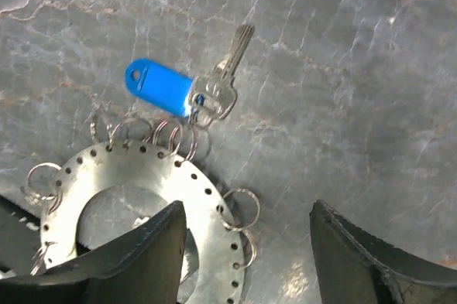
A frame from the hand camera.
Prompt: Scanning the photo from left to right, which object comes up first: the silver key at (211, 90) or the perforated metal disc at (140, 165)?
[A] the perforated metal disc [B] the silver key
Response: A

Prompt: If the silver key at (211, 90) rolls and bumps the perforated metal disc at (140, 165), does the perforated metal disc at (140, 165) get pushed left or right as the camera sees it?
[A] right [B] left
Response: B

